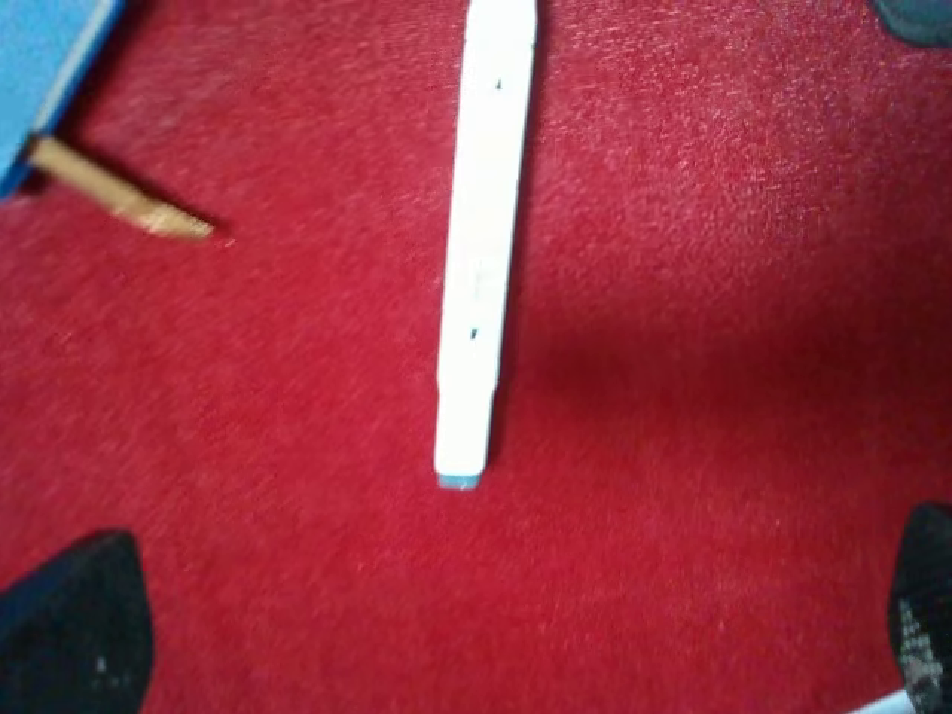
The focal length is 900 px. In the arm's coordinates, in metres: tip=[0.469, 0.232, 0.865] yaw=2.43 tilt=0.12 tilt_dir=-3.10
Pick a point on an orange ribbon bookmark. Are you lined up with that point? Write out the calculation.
Orange ribbon bookmark: pixel (127, 201)
Where the gripper would land: (455, 332)
Error right in the picture ~ -0.080 m
Error up in the picture ~ 0.036 m
Picture right, in the arm's axes = (cos(yaw), sin(yaw)) = (cos(2.43), sin(2.43)) = (-0.757, 0.653)
Picture up, in the arm's axes = (-sin(yaw), cos(yaw)) = (-0.653, -0.757)
Move = error right * picture right + error up * picture up = -0.080 * (-0.757, 0.653) + 0.036 * (-0.653, -0.757) = (0.037, -0.079) m
New position = tip + move = (0.469, 0.232) + (0.037, -0.079) = (0.506, 0.153) m
Distance to move = sqrt(0.037**2 + (-0.079)**2) = 0.087 m
Lined up (within 0.02 m)? 0.087 >= 0.02, so no
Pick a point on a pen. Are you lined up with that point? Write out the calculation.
Pen: pixel (479, 240)
Where the gripper would land: (455, 332)
Error right in the picture ~ 0.006 m
Error up in the picture ~ 0.024 m
Picture right, in the arm's axes = (cos(yaw), sin(yaw)) = (cos(2.43), sin(2.43)) = (-0.757, 0.653)
Picture up, in the arm's axes = (-sin(yaw), cos(yaw)) = (-0.653, -0.757)
Move = error right * picture right + error up * picture up = 0.006 * (-0.757, 0.653) + 0.024 * (-0.653, -0.757) = (-0.020, -0.014) m
New position = tip + move = (0.469, 0.232) + (-0.020, -0.014) = (0.449, 0.218) m
Distance to move = sqrt((-0.020)**2 + (-0.014)**2) = 0.024 m
Lined up (within 0.02 m)? 0.024 >= 0.02, so no
